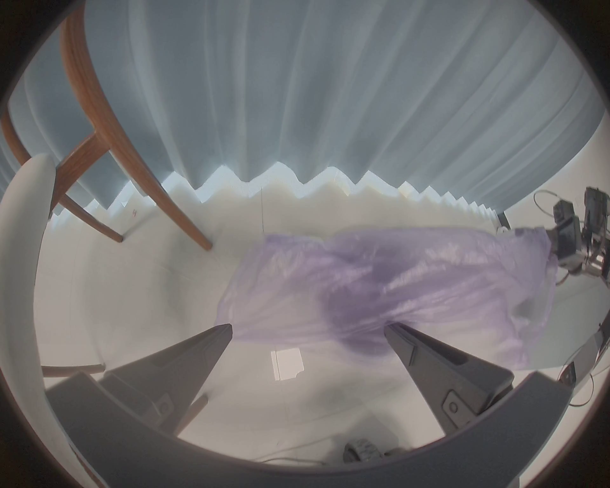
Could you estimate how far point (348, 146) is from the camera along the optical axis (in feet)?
1.70

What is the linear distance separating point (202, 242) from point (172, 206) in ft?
0.56

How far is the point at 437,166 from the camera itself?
56.2 cm

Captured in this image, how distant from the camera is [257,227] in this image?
50.2 centimetres

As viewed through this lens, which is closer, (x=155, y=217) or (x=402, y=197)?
(x=155, y=217)

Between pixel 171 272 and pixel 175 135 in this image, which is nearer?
pixel 175 135

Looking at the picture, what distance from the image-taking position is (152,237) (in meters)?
0.40

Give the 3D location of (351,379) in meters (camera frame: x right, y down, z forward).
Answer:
(0.139, 0.393, 0.387)

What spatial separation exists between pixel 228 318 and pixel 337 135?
61.4 centimetres

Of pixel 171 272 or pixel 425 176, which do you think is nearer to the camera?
pixel 171 272

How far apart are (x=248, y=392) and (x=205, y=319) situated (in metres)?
0.23

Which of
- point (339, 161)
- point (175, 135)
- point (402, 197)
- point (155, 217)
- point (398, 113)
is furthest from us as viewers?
point (402, 197)

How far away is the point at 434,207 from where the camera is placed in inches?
30.03

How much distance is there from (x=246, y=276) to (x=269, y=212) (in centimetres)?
22.3

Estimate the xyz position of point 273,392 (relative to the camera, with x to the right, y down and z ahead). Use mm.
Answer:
(-80, 386, 339)

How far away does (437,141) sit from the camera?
16.31 inches

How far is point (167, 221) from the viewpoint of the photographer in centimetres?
43.5

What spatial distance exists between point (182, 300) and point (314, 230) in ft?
1.47

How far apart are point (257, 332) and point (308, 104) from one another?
1.976 feet

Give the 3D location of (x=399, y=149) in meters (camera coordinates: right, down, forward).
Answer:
(0.363, -0.365, 0.522)

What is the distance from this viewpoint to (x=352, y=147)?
1.687 feet

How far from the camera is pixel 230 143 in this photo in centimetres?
38.9

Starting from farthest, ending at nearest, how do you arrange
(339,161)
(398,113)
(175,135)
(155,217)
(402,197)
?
(402,197)
(339,161)
(155,217)
(398,113)
(175,135)
